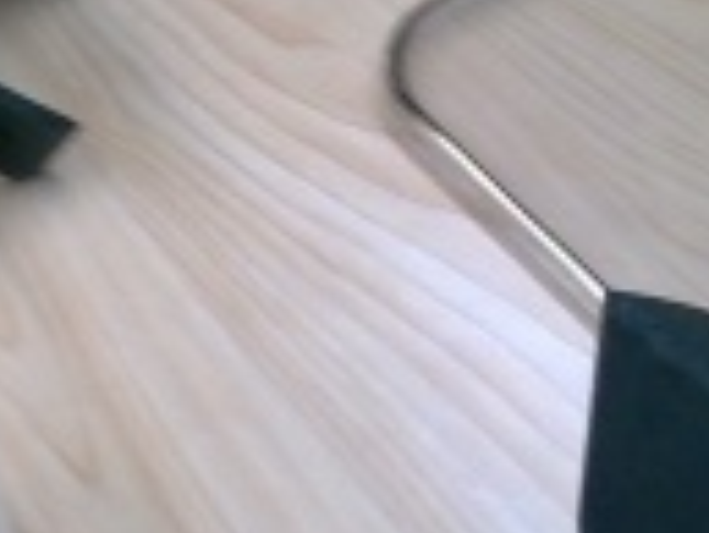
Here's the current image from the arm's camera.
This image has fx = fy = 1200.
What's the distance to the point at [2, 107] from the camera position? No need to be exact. 31 cm
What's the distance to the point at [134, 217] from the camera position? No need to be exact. 33 cm
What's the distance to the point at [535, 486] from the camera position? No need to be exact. 27 cm
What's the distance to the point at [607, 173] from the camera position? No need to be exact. 34 cm
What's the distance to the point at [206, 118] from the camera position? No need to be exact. 36 cm
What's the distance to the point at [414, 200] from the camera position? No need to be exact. 33 cm
